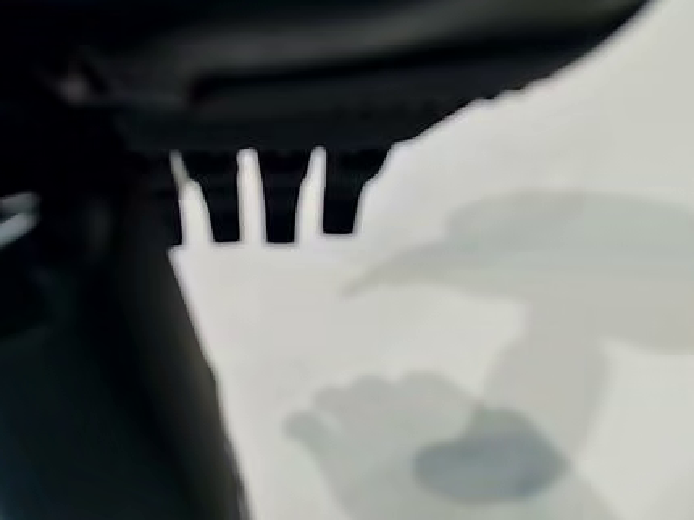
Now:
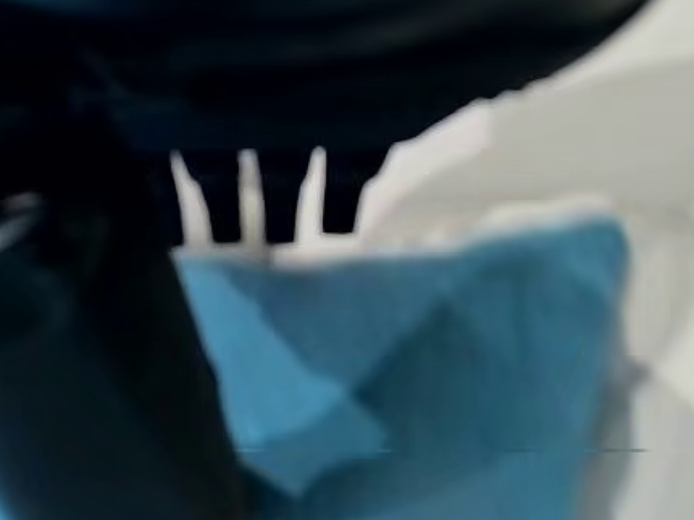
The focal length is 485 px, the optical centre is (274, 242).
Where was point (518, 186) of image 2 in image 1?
hidden
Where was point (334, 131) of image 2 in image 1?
on the gripper
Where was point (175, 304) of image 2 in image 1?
on the gripper
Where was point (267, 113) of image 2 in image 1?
on the gripper
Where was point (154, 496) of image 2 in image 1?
on the gripper
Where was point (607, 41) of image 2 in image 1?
on the gripper
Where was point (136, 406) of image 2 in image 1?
on the gripper
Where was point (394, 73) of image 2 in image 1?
on the gripper
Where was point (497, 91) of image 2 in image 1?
on the gripper
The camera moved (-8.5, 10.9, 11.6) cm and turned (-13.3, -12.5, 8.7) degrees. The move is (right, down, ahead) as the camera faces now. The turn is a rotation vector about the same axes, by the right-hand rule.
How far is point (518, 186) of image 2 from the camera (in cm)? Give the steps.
Same point in image 1: hidden, so can't triangulate
Depth ≈ 26.2 cm
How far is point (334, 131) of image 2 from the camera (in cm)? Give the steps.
Same point in image 1: it moves with the camera, so can't triangulate
Depth ≈ 6.6 cm
